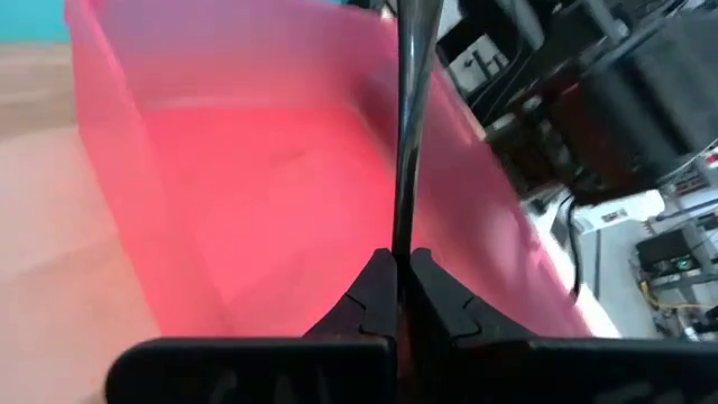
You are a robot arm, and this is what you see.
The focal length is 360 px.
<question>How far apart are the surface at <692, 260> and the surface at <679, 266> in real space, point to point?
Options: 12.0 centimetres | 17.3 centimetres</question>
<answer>12.0 centimetres</answer>
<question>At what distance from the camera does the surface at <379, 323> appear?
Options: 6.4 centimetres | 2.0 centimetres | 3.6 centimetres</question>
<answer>6.4 centimetres</answer>
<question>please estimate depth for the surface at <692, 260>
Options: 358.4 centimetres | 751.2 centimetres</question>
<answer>358.4 centimetres</answer>
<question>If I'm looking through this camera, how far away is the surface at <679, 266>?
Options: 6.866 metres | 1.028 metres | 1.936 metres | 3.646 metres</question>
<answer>3.646 metres</answer>
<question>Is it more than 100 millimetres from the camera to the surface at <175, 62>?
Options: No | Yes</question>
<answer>Yes</answer>
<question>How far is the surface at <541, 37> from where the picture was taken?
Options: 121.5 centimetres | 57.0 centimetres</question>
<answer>57.0 centimetres</answer>
